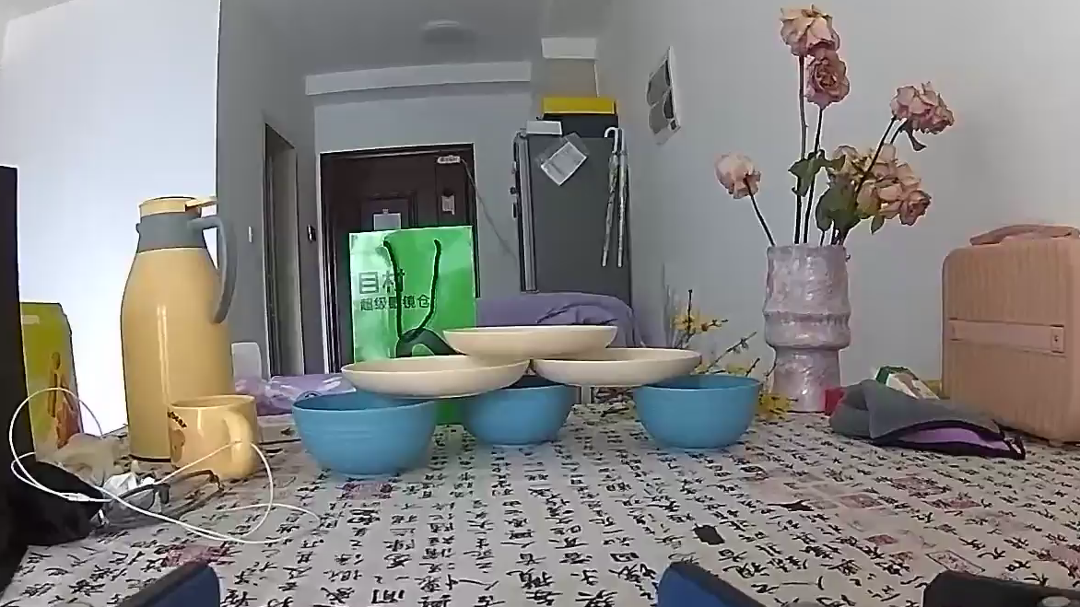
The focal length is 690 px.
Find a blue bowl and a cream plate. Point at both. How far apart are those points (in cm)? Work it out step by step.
Blue bowl: pixel (691, 410), depth ≈ 65.1 cm
Cream plate: pixel (446, 377), depth ≈ 63.3 cm
Gap across the image ≈ 24.4 cm
Depth gap = 65.1 - 63.3 = 1.8 cm
Total distance = √(gap across the image² + depth gap²) = √(24.4² + 1.8²) = 24.5 cm
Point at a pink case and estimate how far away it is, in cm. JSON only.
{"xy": [1029, 310], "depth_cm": 56.7}
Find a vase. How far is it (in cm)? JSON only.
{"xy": [804, 310], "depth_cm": 85.1}
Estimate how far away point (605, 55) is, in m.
3.50
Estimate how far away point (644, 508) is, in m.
0.51
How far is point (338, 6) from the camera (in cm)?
346.0
